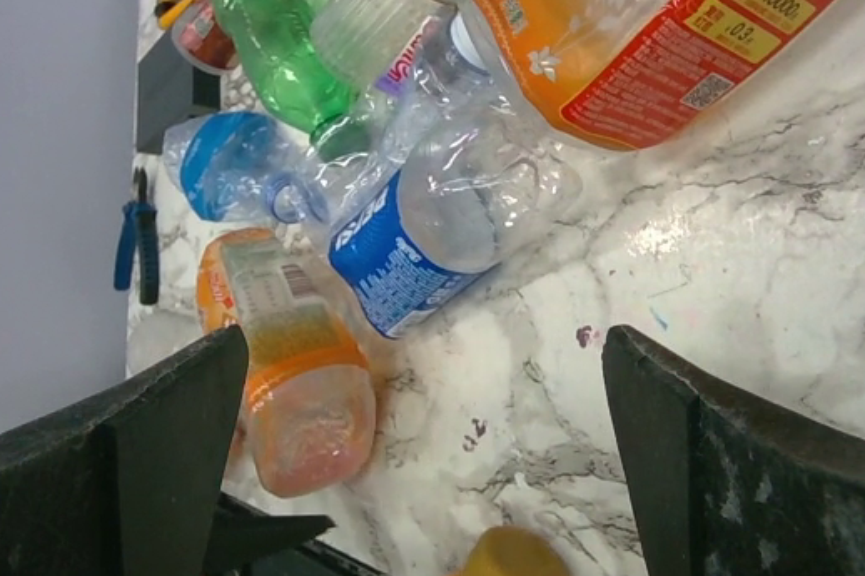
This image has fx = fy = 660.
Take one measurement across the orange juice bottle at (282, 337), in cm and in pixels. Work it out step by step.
Actual size ≈ 15.4 cm
Endpoints: (243, 231), (335, 480)
Size in the image = √((335 − 243)² + (480 − 231)²) = 265 px
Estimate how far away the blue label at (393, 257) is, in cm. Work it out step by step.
Actual size ≈ 5.8 cm
Endpoints: (359, 215), (434, 309)
Size in the image = √((434 − 359)² + (309 − 215)²) = 120 px
Distance = focal length × actual size / size in the image = 660 × 5.8 / 120 = 31.9 cm
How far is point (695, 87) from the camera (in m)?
0.209
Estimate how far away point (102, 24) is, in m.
0.808
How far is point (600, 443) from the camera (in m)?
0.268
